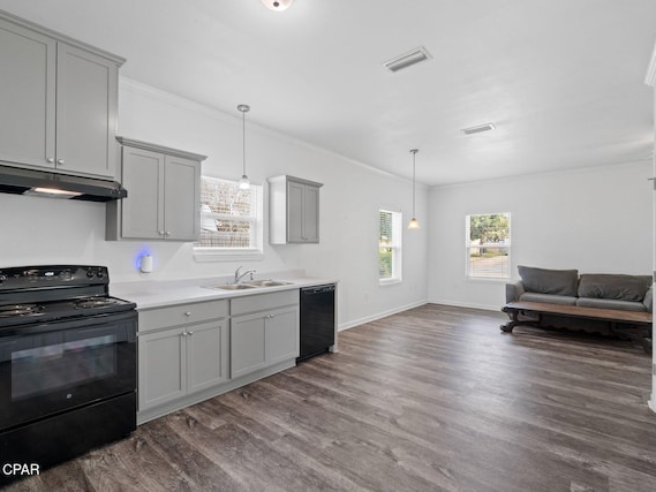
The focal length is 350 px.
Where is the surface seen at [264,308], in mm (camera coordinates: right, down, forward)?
(-620, 610, 3456)

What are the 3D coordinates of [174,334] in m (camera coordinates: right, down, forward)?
(-1.19, 0.69, 2.73)

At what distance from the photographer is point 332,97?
3.40 m

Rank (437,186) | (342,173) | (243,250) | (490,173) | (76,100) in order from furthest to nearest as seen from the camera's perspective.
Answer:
(437,186) > (490,173) > (342,173) > (243,250) > (76,100)

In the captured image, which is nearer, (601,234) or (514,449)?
(514,449)

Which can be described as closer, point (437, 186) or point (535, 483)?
point (535, 483)

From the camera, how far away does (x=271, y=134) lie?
437cm

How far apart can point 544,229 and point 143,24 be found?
6.98 metres

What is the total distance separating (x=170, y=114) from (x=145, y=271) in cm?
151

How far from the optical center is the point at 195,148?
3595 mm

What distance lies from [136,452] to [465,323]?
204 inches

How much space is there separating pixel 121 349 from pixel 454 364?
328 centimetres

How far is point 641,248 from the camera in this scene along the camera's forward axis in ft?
19.3

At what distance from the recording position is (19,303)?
7.62ft

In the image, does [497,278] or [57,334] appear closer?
[57,334]

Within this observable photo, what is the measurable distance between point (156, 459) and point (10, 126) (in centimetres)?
225

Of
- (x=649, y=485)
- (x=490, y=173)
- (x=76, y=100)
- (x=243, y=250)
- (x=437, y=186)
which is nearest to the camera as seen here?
(x=649, y=485)

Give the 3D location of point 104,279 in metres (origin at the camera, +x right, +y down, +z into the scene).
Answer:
(-1.76, 0.26, 2.77)

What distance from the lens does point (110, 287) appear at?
291cm

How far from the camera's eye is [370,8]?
2159 millimetres

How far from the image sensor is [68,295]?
101 inches

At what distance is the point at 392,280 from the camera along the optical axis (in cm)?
681

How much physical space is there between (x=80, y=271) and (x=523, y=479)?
3265mm
